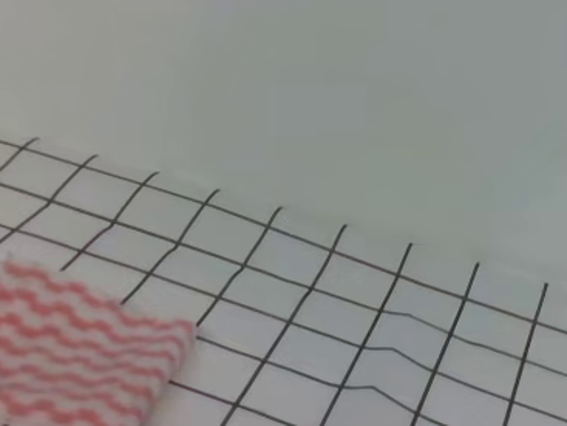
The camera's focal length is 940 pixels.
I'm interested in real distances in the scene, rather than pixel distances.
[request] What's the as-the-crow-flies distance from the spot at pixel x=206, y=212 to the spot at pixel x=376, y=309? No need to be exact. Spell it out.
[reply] Fifteen centimetres
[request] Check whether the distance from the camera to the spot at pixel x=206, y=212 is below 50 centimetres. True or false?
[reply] False
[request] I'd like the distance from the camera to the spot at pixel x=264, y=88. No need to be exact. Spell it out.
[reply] Sixty-three centimetres
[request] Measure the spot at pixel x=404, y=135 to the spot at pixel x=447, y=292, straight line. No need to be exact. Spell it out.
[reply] Eleven centimetres
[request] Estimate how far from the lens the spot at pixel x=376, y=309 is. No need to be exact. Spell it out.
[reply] Fifty-eight centimetres
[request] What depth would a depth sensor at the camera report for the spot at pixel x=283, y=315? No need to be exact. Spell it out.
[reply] Fifty-eight centimetres
